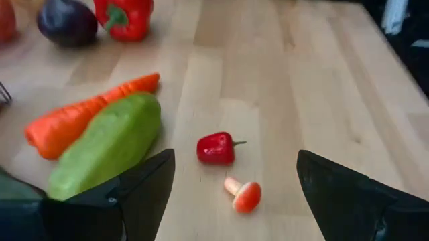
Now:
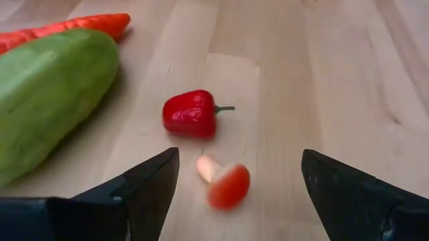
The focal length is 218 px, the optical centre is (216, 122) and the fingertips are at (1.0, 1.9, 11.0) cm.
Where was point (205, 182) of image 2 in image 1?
[231, 196]
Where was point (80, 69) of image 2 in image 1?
[144, 124]
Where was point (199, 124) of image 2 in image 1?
[224, 156]
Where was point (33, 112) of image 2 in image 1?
[122, 157]
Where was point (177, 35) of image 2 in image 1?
[195, 86]
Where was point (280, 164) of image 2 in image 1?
[280, 178]
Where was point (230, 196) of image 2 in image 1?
[250, 203]
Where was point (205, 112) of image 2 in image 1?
[227, 147]
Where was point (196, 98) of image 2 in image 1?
[220, 138]
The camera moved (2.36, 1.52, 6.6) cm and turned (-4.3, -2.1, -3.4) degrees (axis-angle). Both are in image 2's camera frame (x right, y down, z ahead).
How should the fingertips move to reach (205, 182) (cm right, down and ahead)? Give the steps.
Match in image 1: (231, 196)
Lens distortion: small
With the camera's turn undone = (231, 196) rotated by (4.3, 2.1, 3.4) degrees = (235, 179)
Shift in x = 235 − 205 = 30 px
Pixels from centre = 235 − 216 = 19 px
Depth = (focal length × move right − pixels from centre × move ahead) ÷ shift = (218 × 2.36 − 19 × 6.6) ÷ 30 = (514.48 − 125.4) ÷ 30 = 389.08 ÷ 30 = 13.0 cm
Right of the camera = (x − centre x) × depth ÷ focal length = (205 − 216) × 13.0 ÷ 218 = -0.7 cm
Down from the camera = (y − centre y) × depth ÷ focal length = (182 − 122) × 13.0 ÷ 218 = 3.6 cm
Offset = (right, down, depth) − fingertips = (-0.7, 3.6, 13.0) − (1.0, 1.9, 11.0) = (-1.7, 1.7, 2.0) cm
If I closed now, would that point be between the fingertips? no
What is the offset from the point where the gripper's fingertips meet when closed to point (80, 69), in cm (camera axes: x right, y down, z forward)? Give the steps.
Match in image 1: (144, 124)
Lens distortion: small
With the camera's turn undone = (144, 124) rotated by (4.3, 2.1, 3.4) degrees = (153, 104)
Shift in x = 153 − 80 = 73 px
Pixels from centre = 153 − 216 = -63 px
Depth = (focal length × move right − pixels from centre × move ahead) ÷ shift = (218 × 2.36 − (-63) × 6.6) ÷ 73 = (514.48 − (-415.8)) ÷ 73 = 930.28 ÷ 73 = 12.7 cm
Right of the camera = (x − centre x) × depth ÷ focal length = (80 − 216) × 12.7 ÷ 218 = -7.9 cm
Down from the camera = (y − centre y) × depth ÷ focal length = (69 − 122) × 12.7 ÷ 218 = -3.1 cm
Offset = (right, down, depth) − fingertips = (-7.9, -3.1, 12.7) − (1.0, 1.9, 11.0) = (-8.9, -5.0, 1.7) cm
If I closed now, would that point be between the fingertips? no
